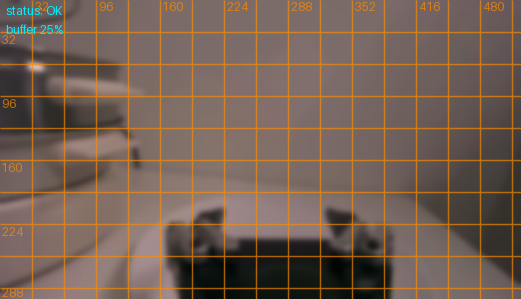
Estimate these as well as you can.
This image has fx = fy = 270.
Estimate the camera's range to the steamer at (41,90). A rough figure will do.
237 mm.
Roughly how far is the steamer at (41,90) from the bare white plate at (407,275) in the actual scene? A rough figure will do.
406 mm.
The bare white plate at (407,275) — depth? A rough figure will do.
288 mm.
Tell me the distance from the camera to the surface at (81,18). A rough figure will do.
578 mm.
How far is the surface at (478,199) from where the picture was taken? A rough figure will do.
581 mm.
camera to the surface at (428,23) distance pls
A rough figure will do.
511 mm.
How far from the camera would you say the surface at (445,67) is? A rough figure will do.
527 mm.
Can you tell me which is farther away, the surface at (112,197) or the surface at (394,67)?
The surface at (394,67).
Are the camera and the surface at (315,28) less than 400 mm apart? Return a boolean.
False
